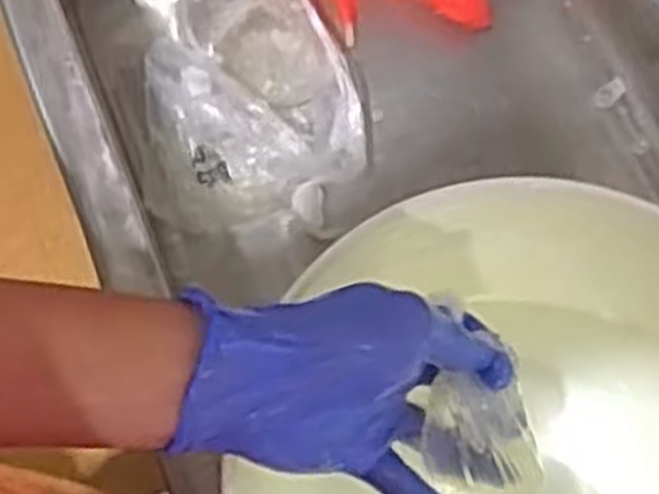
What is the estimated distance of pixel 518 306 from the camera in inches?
28.23

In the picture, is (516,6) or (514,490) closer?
(514,490)

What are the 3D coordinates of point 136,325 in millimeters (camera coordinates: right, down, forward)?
(-77, 31, 429)

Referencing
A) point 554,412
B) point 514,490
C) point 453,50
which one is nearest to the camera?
point 514,490

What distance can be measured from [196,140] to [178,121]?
0.85 inches

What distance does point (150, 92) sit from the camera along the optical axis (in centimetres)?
85.4

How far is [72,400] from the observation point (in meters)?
0.426

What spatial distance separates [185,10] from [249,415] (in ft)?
1.726

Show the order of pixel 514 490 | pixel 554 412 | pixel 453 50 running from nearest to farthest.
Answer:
pixel 514 490
pixel 554 412
pixel 453 50

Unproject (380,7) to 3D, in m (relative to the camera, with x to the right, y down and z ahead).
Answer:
(0.045, -0.211, 0.923)

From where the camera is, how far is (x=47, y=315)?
0.422 m

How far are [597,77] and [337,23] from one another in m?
0.230

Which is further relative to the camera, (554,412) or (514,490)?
(554,412)

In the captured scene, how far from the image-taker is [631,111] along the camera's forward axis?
0.908 metres

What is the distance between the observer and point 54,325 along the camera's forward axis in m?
0.422

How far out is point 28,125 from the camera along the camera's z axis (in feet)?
5.767

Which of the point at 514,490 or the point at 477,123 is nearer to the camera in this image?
the point at 514,490

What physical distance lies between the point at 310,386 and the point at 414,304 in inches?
2.43

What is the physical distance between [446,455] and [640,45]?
0.507 meters

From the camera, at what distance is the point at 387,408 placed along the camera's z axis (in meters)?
0.512

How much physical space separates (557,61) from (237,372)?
1.891 feet

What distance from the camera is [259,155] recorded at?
0.836 meters

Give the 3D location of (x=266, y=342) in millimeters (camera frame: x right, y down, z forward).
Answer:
(-26, 39, 441)
